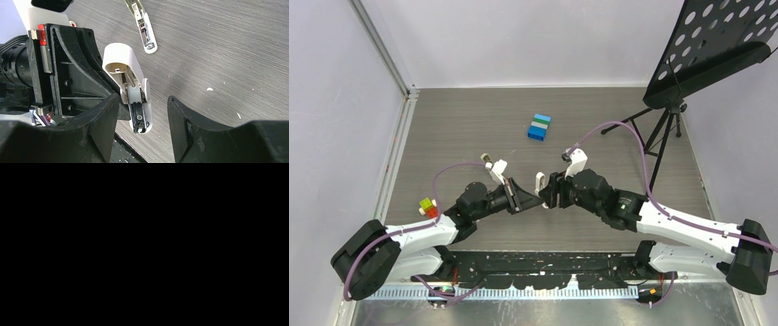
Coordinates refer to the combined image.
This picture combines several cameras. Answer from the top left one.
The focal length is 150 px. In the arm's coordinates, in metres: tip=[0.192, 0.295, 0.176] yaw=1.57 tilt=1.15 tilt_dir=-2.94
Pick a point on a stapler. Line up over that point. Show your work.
Stapler: pixel (143, 28)
Spot straight below the gripper: (142, 98)
Error right in the picture: about -0.058 m
Error up in the picture: about 0.168 m
Picture right, in the arm's axes = (cos(yaw), sin(yaw)) = (cos(1.57), sin(1.57)) = (0.001, 1.000)
Picture up, in the arm's axes = (-sin(yaw), cos(yaw)) = (-1.000, 0.001)
Move = error right * picture right + error up * picture up = -0.058 * (0.001, 1.000) + 0.168 * (-1.000, 0.001) = (-0.168, -0.058) m
New position = tip + move = (0.192, 0.295) + (-0.168, -0.058) = (0.024, 0.237) m
Length of the move = sqrt((-0.168)^2 + (-0.058)^2) = 0.178 m
Lined up before moving (within 0.02 m)? 0.178 >= 0.02, so no
